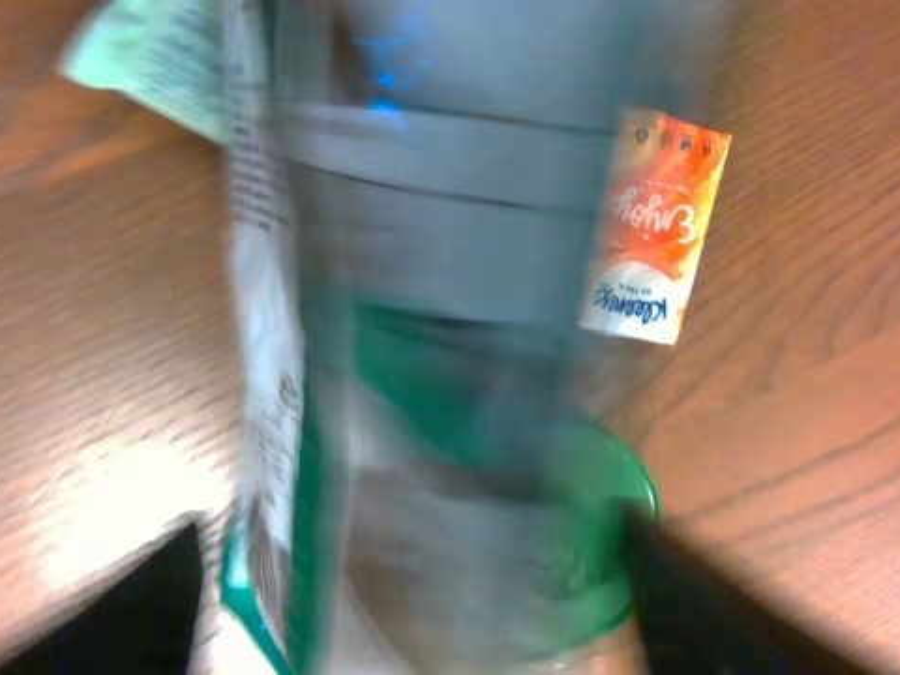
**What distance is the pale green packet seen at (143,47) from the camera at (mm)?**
Looks like 159mm.

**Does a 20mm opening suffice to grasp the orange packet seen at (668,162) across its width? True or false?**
false

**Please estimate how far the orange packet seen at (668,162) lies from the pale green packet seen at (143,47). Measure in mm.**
It comes to 157mm.

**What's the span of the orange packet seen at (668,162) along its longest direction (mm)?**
Approximately 70mm.

